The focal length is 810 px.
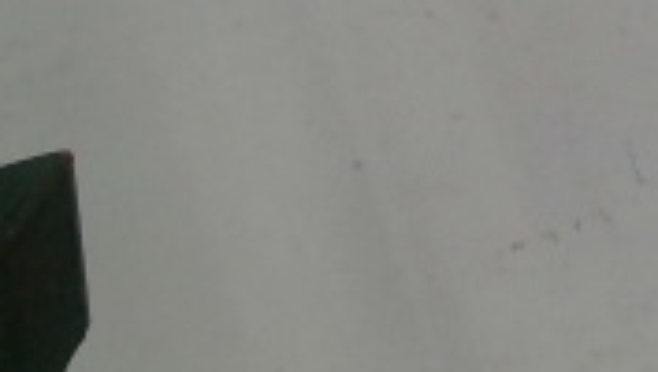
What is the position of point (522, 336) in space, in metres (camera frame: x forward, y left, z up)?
(0.262, -0.062, -0.048)

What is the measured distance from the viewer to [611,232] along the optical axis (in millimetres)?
261

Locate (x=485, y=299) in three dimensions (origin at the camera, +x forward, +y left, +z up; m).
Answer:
(0.261, -0.050, -0.036)

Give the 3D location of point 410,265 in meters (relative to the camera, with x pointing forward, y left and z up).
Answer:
(0.261, -0.026, -0.025)

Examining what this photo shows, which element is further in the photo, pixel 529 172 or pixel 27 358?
pixel 529 172

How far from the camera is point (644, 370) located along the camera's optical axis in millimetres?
262

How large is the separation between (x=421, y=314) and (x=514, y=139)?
2.51 inches

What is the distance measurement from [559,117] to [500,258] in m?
0.050

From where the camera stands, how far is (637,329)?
0.261 metres

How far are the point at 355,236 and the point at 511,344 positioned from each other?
0.061 metres

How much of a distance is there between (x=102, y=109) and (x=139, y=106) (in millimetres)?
12

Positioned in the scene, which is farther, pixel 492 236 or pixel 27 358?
pixel 492 236

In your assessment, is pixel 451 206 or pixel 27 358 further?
pixel 451 206

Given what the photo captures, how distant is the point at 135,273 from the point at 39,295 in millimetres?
179

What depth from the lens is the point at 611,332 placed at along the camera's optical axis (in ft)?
0.857

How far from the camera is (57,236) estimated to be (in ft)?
0.299

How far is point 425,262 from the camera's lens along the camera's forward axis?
261 mm

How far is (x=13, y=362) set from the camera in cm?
8.1

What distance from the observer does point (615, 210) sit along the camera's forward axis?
260mm

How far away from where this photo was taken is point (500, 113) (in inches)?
10.23

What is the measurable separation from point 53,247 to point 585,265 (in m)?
0.206
